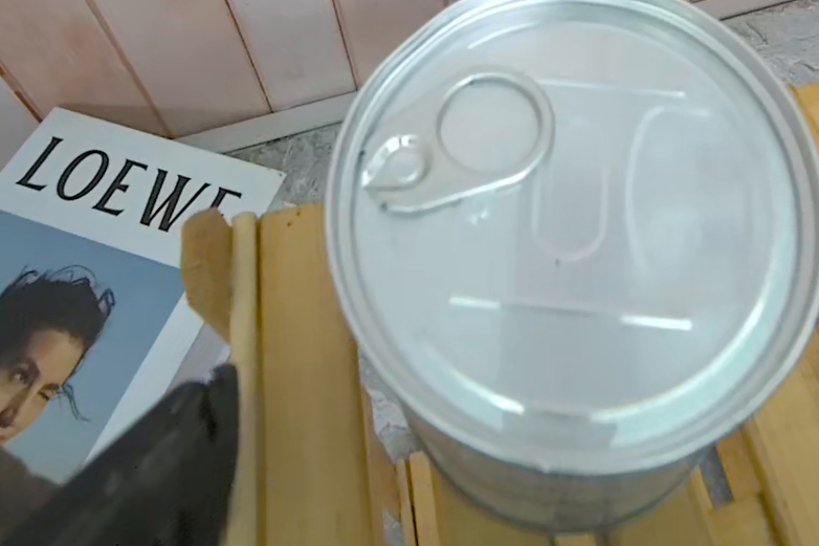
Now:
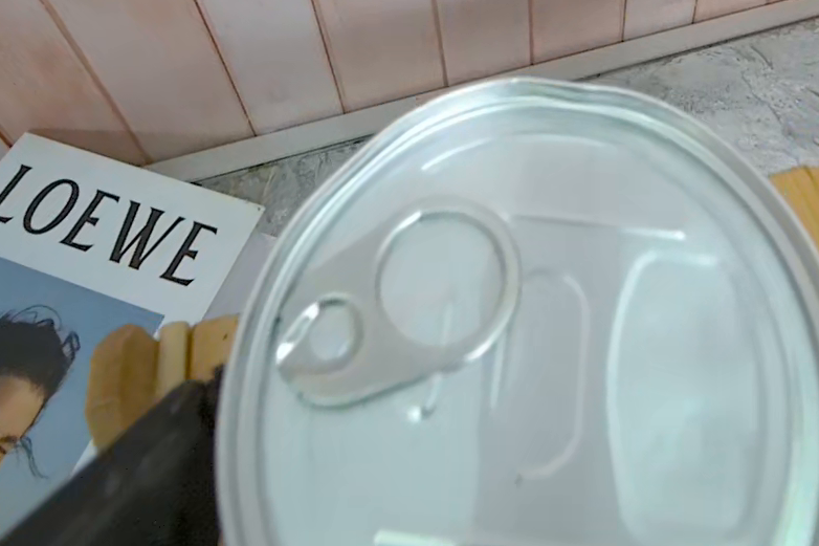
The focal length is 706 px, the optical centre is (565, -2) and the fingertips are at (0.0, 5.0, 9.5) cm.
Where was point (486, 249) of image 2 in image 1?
[524, 104]
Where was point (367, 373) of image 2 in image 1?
[435, 190]
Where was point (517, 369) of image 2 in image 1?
[553, 187]
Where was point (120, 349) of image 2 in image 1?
[205, 225]
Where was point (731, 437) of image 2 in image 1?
[725, 234]
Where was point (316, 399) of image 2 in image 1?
[396, 208]
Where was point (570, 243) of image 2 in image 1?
[592, 100]
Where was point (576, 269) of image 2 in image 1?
[598, 118]
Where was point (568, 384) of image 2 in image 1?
[594, 198]
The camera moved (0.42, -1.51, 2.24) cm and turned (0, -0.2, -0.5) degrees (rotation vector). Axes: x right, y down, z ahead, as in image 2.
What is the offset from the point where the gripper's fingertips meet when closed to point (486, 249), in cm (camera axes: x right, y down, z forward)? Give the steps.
In image 1: (524, 104)
Lens distortion: small
Without the rotation = (524, 104) rotated by (0, 0.2, 0.5) degrees = (526, 104)
Parallax in y = 104 − 249 = -145 px
Pixels from centre = 104 − (-2) = 106 px
Depth = (focal length × move down − pixels from centre × move ahead) ÷ parallax = (706 × (-1.51) − 106 × 2.24) ÷ (-145) = (-1066.06 − 237.44) ÷ (-145) = -1303.5 ÷ (-145) = 9.0 cm
Right of the camera ≈ -1.0 cm
Down from the camera ≈ 3.0 cm
From the fingertips = (right, down, depth) − fingertips = (-1.0, 3.0, 9.0) − (0.0, 5.0, 9.5) = (-1.0, -2.0, -0.5) cm
Is that point where the fingertips would close? no
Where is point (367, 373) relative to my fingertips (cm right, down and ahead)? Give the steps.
In image 1: (435, 190)
Lens distortion: small
Without the rotation = (435, 190) rotated by (0, 0.2, 0.5) degrees = (436, 189)
Parallax in y = 189 − 373 = -184 px
Pixels from centre = 189 − (-2) = 191 px
Depth = (focal length × move down − pixels from centre × move ahead) ÷ parallax = (706 × (-1.51) − 191 × 2.24) ÷ (-184) = (-1066.06 − 427.84) ÷ (-184) = -1493.9 ÷ (-184) = 8.1 cm
Right of the camera ≈ -2.3 cm
Down from the camera ≈ 4.0 cm
From the fingertips = (right, down, depth) − fingertips = (-2.3, 4.0, 8.1) − (0.0, 5.0, 9.5) = (-2.3, -1.0, -1.4) cm
Is that point where the fingertips would close? maybe
